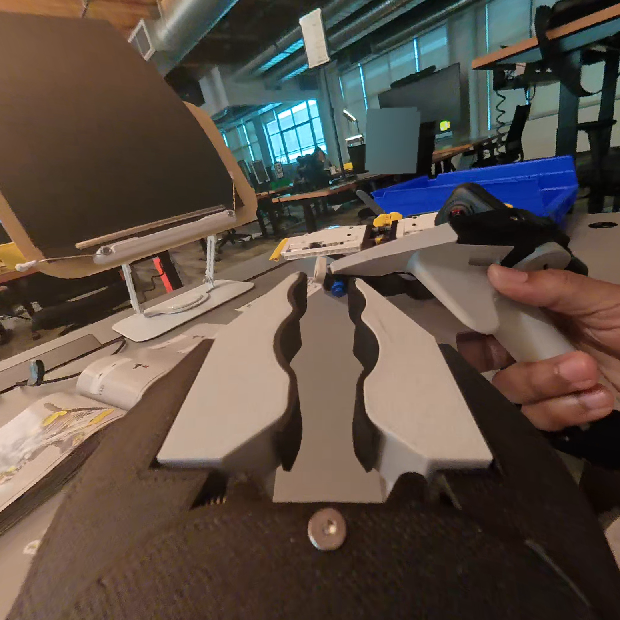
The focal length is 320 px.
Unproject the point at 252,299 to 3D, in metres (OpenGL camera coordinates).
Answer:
(-0.096, 0.017, -0.571)

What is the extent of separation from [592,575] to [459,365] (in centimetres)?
4.6

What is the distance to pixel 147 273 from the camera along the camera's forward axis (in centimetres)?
450.6

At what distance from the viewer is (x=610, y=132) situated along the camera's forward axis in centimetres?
152.5

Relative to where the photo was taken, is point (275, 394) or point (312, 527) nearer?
point (312, 527)

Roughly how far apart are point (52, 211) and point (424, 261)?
483mm

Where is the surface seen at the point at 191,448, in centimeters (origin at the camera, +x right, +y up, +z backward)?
(-2.4, -2.8, -6.8)

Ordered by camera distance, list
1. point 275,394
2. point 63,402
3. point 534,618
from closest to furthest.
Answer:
1. point 534,618
2. point 275,394
3. point 63,402

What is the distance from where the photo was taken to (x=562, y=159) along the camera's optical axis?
0.523 meters

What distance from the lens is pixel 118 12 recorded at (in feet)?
13.581

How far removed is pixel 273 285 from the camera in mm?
613

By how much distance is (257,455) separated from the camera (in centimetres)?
6.8

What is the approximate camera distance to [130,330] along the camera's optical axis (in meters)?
0.564

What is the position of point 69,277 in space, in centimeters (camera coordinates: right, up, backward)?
(-30.7, 4.1, -44.0)

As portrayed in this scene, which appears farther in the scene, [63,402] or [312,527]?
[63,402]

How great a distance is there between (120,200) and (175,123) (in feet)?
0.586

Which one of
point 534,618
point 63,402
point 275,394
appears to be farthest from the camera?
point 63,402

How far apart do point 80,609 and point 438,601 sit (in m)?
0.047

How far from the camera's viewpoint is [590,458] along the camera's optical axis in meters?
0.144

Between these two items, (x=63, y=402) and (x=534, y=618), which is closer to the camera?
(x=534, y=618)

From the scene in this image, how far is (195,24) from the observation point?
146.78 inches

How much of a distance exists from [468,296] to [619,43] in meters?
2.082

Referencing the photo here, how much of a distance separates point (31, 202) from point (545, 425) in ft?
1.863
